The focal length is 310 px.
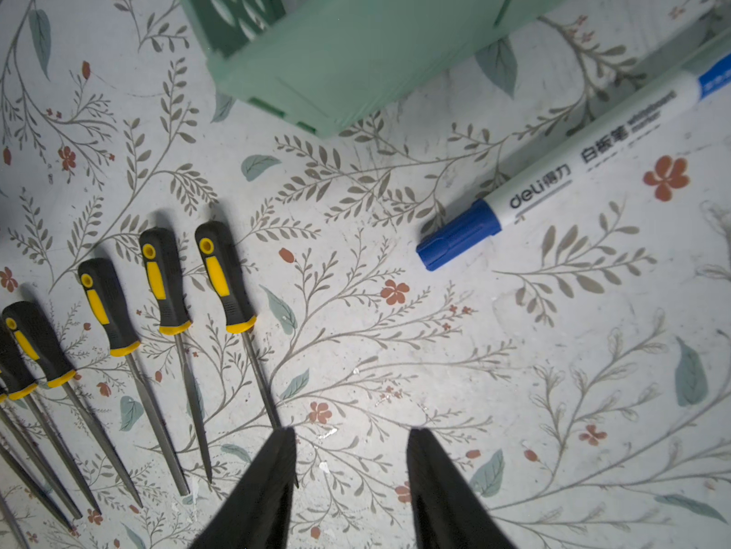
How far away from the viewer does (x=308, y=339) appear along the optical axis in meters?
0.191

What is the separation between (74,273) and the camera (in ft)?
0.687

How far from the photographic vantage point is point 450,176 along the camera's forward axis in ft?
0.507

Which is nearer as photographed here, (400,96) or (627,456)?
(400,96)

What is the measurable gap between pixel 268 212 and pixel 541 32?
0.153 m

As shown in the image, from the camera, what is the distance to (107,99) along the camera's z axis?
17.6 centimetres

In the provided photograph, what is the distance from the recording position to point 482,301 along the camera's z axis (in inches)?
6.59

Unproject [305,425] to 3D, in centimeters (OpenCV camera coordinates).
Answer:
(-4.1, 9.4, 20.6)

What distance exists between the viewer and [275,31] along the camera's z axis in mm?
67

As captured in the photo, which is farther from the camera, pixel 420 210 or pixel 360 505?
pixel 360 505

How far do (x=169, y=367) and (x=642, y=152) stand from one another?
29.5cm

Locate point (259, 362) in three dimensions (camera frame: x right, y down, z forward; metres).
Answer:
(-0.070, 0.053, 0.201)

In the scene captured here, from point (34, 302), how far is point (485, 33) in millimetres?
331

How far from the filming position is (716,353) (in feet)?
0.513

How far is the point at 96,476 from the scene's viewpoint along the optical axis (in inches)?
10.01

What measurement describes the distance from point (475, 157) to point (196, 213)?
6.32 inches

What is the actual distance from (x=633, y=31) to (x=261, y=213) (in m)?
0.187

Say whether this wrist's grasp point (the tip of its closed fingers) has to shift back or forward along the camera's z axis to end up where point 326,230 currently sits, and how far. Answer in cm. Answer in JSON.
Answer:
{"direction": "forward", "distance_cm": 7.6}

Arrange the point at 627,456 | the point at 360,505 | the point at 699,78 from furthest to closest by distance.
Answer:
the point at 360,505 → the point at 627,456 → the point at 699,78

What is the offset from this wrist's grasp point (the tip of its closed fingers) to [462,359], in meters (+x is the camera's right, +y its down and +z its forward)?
(0.057, -0.004, 0.081)

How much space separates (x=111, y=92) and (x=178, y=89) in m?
0.046

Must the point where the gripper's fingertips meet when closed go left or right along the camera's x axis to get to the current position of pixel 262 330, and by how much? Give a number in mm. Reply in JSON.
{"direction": "left", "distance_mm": 63}

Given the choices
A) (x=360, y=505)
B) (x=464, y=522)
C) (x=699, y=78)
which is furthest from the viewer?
(x=360, y=505)

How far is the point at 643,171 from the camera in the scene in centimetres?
14.2

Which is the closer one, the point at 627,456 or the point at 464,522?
the point at 464,522

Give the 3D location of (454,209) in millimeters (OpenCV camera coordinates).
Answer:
(45, -31, 158)

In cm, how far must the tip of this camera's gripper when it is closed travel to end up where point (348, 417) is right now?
10.9
